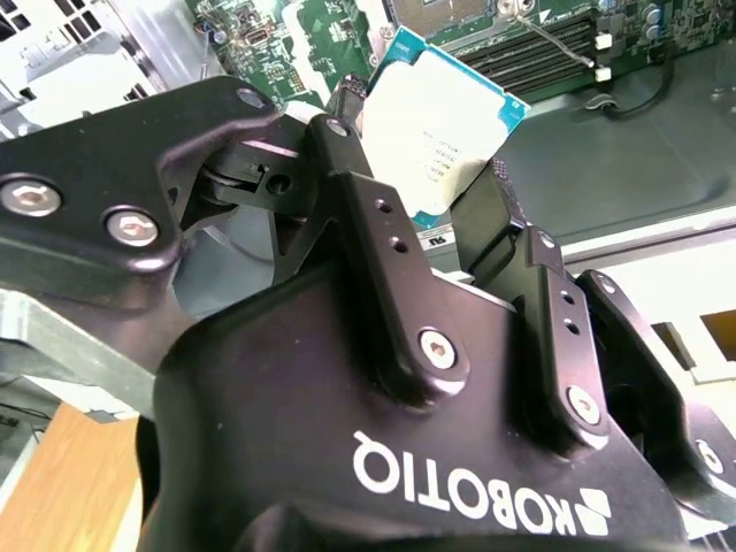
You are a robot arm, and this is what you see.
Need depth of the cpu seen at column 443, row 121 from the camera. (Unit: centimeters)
13.5 cm

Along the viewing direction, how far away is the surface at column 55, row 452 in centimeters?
133.2 cm

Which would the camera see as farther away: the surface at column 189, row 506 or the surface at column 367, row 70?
The surface at column 367, row 70

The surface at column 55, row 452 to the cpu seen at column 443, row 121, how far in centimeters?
162.6 cm

